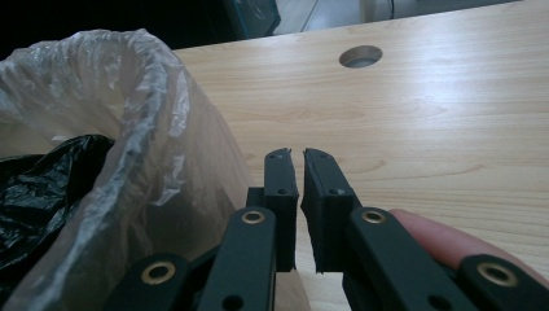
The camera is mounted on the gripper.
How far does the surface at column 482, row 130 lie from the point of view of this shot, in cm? 21.8 centimetres
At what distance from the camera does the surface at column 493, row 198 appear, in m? 0.182 metres
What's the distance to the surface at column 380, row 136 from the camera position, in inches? 9.6 inches
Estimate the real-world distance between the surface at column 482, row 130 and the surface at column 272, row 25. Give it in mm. 1790 millimetres
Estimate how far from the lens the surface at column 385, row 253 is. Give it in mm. 58 millimetres
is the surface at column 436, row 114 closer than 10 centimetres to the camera no
